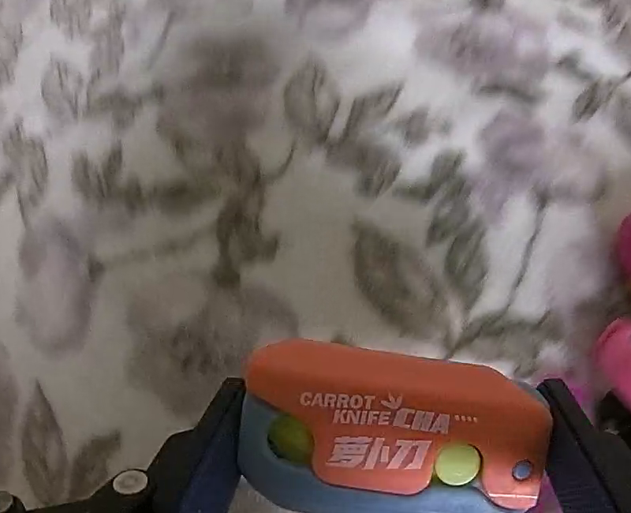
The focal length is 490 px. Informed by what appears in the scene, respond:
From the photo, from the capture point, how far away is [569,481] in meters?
0.079

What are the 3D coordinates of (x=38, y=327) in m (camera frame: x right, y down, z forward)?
(-0.123, 0.030, 0.187)

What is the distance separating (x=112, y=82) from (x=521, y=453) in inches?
9.68

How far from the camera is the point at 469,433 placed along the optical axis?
9.2 centimetres

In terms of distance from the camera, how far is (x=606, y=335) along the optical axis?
0.509 ft

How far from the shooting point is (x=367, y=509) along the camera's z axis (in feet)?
0.315

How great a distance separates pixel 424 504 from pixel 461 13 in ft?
0.781

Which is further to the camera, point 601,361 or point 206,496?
point 601,361

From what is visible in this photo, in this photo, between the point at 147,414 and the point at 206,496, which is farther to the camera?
the point at 147,414

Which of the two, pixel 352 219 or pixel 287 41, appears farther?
pixel 287 41

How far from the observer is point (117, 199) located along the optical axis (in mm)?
205

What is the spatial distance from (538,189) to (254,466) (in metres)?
0.165

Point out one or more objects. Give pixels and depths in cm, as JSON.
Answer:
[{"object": "floral bedspread", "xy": [117, 99], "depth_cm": 22.5}]

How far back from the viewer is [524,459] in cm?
9.0

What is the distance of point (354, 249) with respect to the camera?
19.0 cm

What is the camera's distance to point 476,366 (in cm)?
10.1

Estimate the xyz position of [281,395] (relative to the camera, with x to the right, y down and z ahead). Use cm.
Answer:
(-0.8, 2.9, 9.9)

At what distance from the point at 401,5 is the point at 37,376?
0.837 ft
